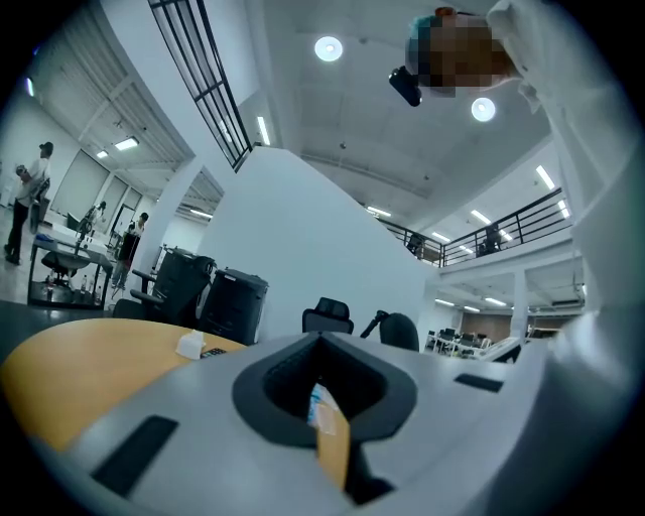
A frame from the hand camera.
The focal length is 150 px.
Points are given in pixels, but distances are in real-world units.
The estimated distance from point (275, 129) to point (428, 207) is 5.43 meters.
The z-distance from the camera to point (427, 132) is 2.63 meters.
The distance from the camera to point (275, 129) is 3.09 meters.
Comparing point (229, 295) and point (428, 207), the smaller distance from the camera belongs to point (229, 295).
